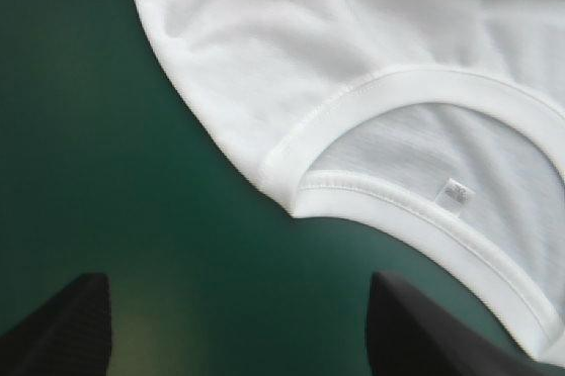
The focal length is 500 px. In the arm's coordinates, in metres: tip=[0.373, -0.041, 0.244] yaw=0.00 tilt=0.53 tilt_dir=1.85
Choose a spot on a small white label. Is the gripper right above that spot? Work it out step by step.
Small white label: at (454, 194)
Going straight down, the gripper lands at: (289, 273)
Error right in the image ≈ 0.088 m
Error up in the image ≈ 0.039 m
Image right, in the arm's axes = (cos(yaw), sin(yaw)) = (cos(0.00), sin(0.00)) = (1.000, 0.000)
Image up, in the arm's axes = (-sin(yaw), cos(yaw)) = (0.000, 1.000)
Move = error right × image right + error up × image up = 0.088 × (1.000, 0.000) + 0.039 × (0.000, 1.000) = (0.088, 0.039) m
New position = tip + move = (0.373, -0.041) + (0.088, 0.039) = (0.461, -0.002) m
Length of the move = √(0.088² + 0.039²) = 0.096 m
Lined up (within 0.02 m)? 0.096 ≥ 0.02, so no
